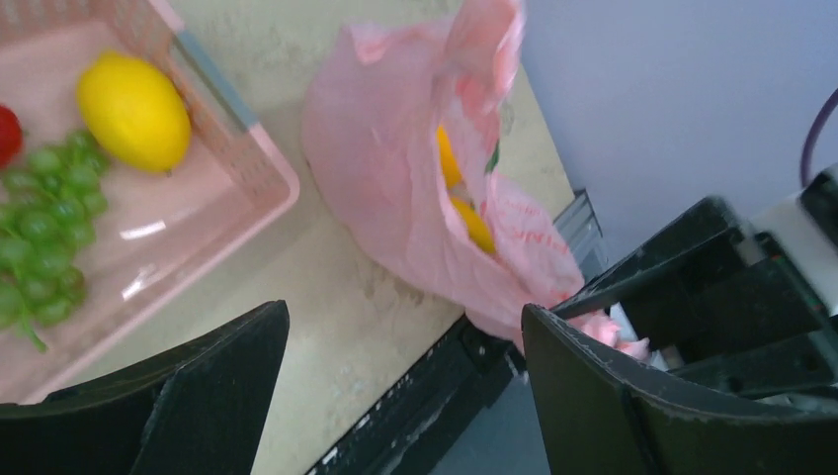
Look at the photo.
After giving the photo a quarter turn to the right, is the gripper below or above the yellow fake fruit at pixel x=131, y=108?
A) above
B) below
Answer:
B) below
Suppose two copies of the basket at pixel x=179, y=220 slid sideways at the same speed in opposite directions. Which way, right or left, is the one that exits the photo last going?
A) left
B) right
Answer:
B) right
